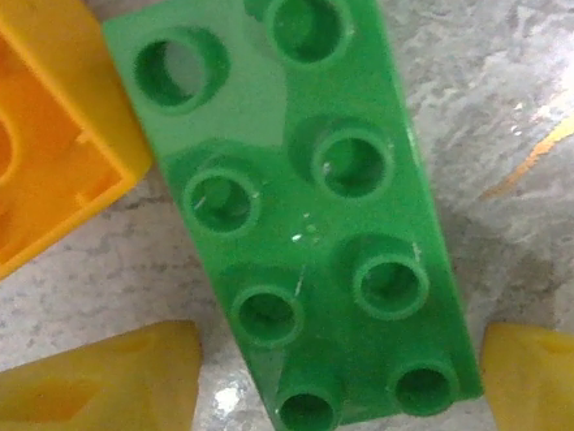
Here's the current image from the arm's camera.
What vertical correction in the tool frame aligns the tool tip with the green brick at 260,82? Measure in meters. A rough figure will do.
Answer:
up: 0.05
How far should you strafe to line up with the green brick at 260,82? Measure in meters. A rough figure will do.
Answer:
left: 0.01
